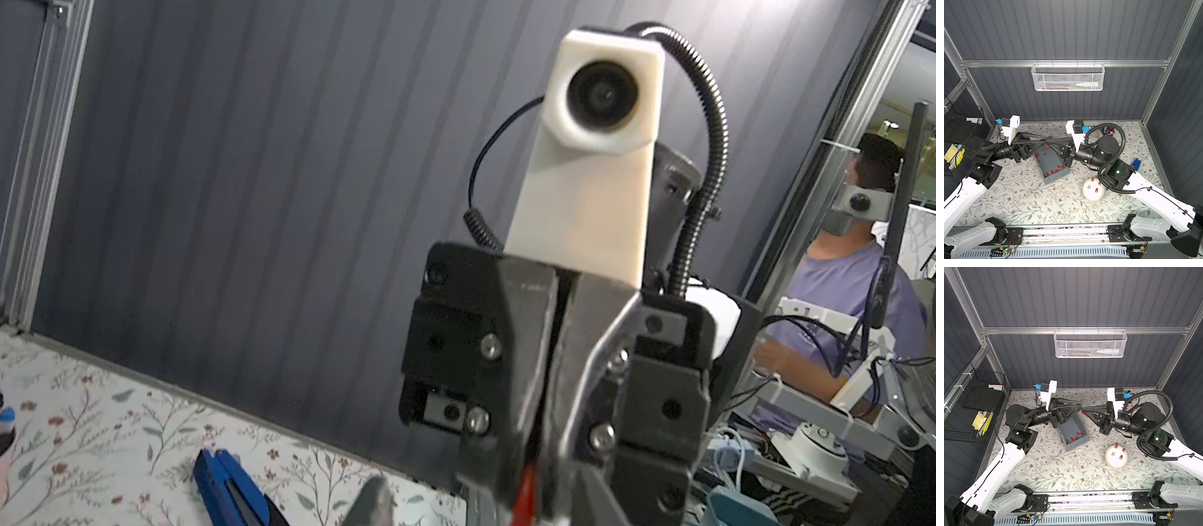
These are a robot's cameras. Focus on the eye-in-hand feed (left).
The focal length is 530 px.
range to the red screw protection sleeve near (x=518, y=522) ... 0.14 m
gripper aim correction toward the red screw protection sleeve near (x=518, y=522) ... 0.01 m right; 0.04 m down
